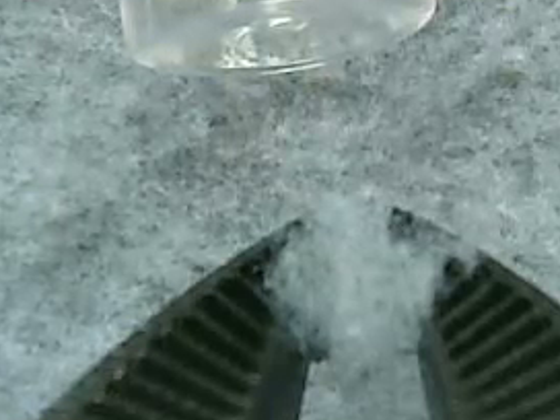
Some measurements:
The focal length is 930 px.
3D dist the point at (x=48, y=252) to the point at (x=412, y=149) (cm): 6
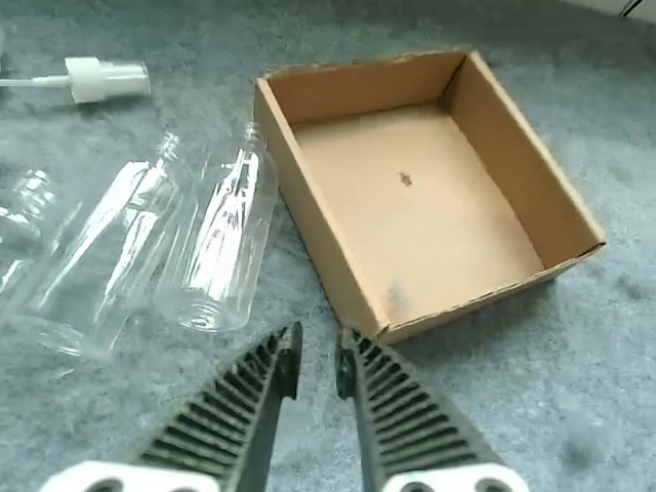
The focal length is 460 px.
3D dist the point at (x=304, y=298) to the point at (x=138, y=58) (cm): 19
